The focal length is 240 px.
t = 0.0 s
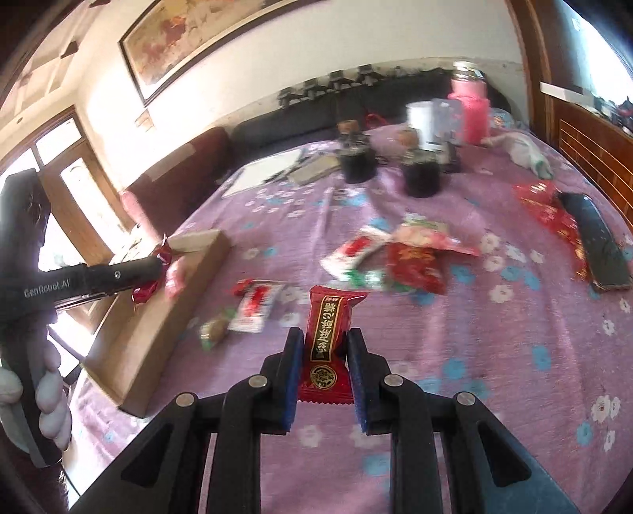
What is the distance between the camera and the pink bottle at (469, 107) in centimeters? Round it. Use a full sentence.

In this image, the depth of the pink bottle at (469, 107) is roughly 33cm.

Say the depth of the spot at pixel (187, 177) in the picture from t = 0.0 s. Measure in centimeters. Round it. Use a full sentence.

The depth of the spot at pixel (187, 177) in the picture from t = 0.0 s is 134cm.

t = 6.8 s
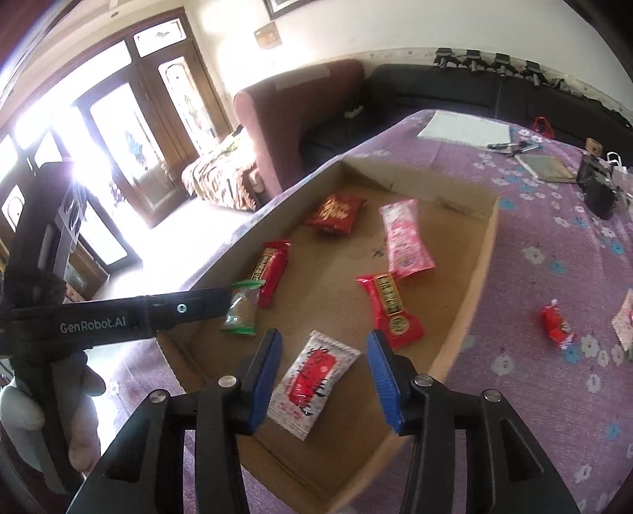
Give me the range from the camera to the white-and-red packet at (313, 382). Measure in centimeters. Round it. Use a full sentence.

The z-distance from the camera to the white-and-red packet at (313, 382) is 15cm.

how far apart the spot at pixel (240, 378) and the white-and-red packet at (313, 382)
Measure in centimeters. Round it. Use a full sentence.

The estimated distance from the white-and-red packet at (313, 382) to the spot at pixel (240, 378) is 8cm.

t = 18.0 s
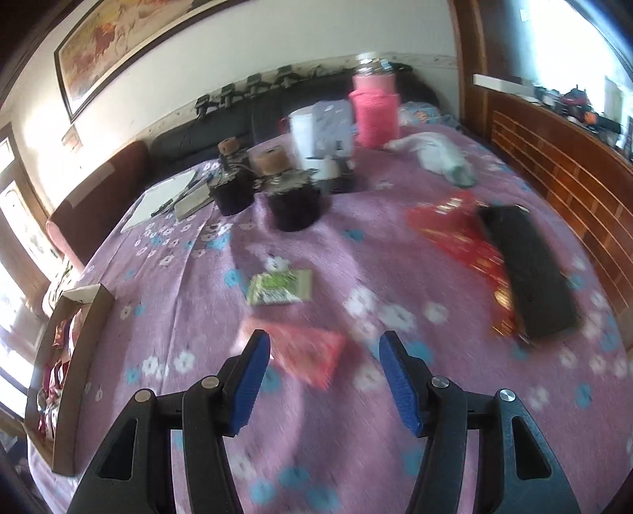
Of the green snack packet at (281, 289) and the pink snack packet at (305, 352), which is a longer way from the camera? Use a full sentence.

Of the green snack packet at (281, 289) and the pink snack packet at (305, 352), the more distant from the viewpoint is the green snack packet.

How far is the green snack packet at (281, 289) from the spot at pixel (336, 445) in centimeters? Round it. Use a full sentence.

The distance separating the green snack packet at (281, 289) and the spot at pixel (336, 445) is roughly 14cm.

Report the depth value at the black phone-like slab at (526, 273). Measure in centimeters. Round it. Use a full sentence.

The z-distance from the camera to the black phone-like slab at (526, 273) is 16cm.

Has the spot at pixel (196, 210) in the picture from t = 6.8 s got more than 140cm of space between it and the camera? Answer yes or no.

yes

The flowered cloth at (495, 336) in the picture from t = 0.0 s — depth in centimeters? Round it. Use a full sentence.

In camera coordinates, the flowered cloth at (495, 336) in the picture from t = 0.0 s has a depth of 16cm.

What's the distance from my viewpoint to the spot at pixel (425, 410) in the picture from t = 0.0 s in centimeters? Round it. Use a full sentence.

The spot at pixel (425, 410) in the picture from t = 0.0 s is at a depth of 6cm.

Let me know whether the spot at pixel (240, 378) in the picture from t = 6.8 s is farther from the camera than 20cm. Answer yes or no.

no

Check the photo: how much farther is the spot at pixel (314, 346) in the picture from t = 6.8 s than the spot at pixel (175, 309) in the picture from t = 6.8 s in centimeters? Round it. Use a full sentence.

Relative to the spot at pixel (175, 309) in the picture from t = 6.8 s, the spot at pixel (314, 346) in the picture from t = 6.8 s is further back by 5cm.

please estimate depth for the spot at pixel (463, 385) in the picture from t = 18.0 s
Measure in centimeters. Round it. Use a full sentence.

Measured from the camera, the spot at pixel (463, 385) in the picture from t = 18.0 s is 14cm away.

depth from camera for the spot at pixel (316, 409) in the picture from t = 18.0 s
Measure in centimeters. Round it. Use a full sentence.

The spot at pixel (316, 409) in the picture from t = 18.0 s appears at a camera distance of 15cm.

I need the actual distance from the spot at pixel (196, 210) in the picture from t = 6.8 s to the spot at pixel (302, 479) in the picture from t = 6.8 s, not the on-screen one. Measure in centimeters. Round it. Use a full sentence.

The straight-line distance between the spot at pixel (196, 210) in the picture from t = 6.8 s and the spot at pixel (302, 479) in the picture from t = 6.8 s is 260cm.

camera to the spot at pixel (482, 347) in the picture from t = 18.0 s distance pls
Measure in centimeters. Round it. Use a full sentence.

Looking through the camera, the spot at pixel (482, 347) in the picture from t = 18.0 s is about 15cm away.

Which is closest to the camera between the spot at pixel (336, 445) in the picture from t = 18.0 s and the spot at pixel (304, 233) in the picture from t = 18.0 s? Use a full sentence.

The nearer to the camera, of the spot at pixel (336, 445) in the picture from t = 18.0 s and the spot at pixel (304, 233) in the picture from t = 18.0 s, is the spot at pixel (336, 445) in the picture from t = 18.0 s.

